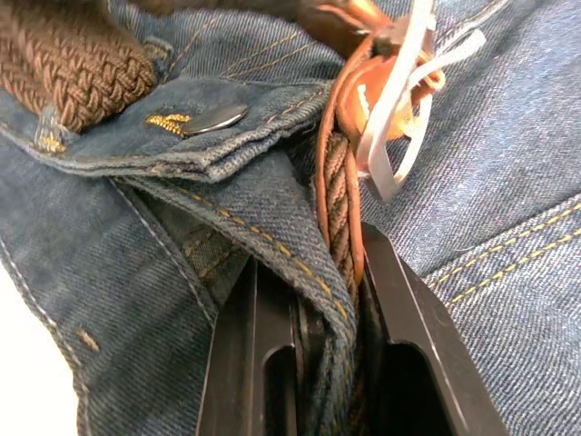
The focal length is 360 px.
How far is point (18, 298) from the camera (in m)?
0.106
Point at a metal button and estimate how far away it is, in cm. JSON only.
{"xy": [219, 118], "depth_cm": 8.6}
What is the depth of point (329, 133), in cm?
7.1
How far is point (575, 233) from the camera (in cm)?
9.4
